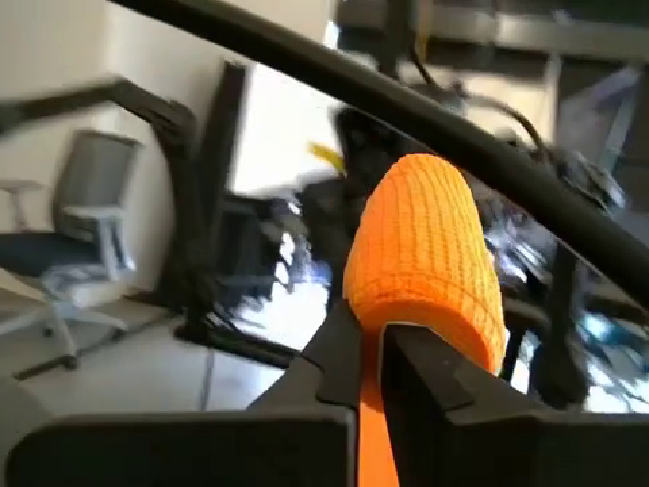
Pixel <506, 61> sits 3.126 meters from the camera.
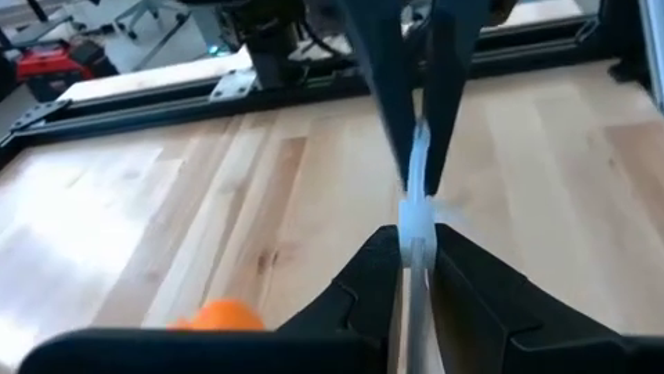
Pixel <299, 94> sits 0.511 meters from the camera.
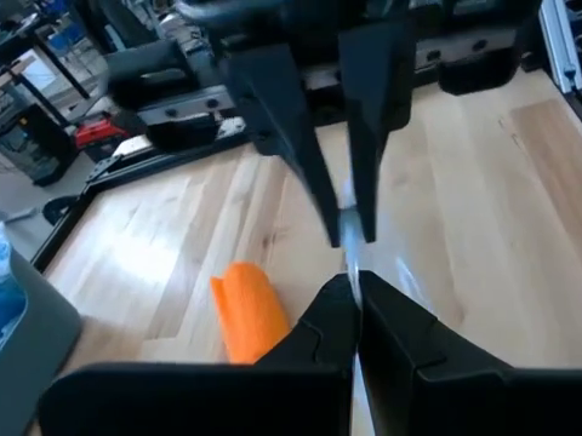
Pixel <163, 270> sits 0.485 meters from the camera.
